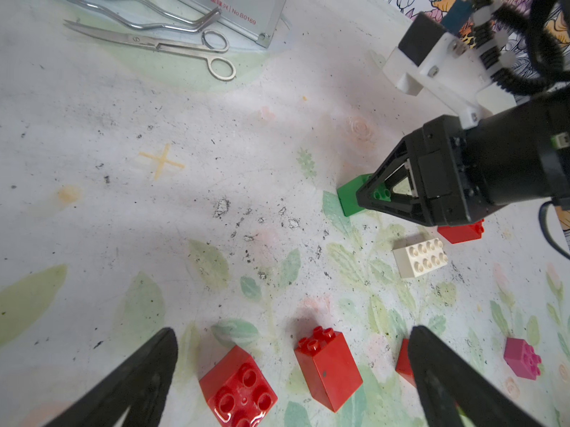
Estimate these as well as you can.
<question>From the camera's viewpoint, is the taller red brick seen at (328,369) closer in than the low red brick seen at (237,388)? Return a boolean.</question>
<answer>false</answer>
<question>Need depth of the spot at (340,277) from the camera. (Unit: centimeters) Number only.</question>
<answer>24.0</answer>
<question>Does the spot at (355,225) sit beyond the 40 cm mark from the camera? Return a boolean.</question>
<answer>false</answer>
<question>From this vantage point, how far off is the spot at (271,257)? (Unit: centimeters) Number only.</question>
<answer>21.7</answer>
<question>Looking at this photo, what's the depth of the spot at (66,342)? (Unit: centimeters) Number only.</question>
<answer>15.2</answer>
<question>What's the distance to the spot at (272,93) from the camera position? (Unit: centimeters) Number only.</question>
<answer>27.1</answer>
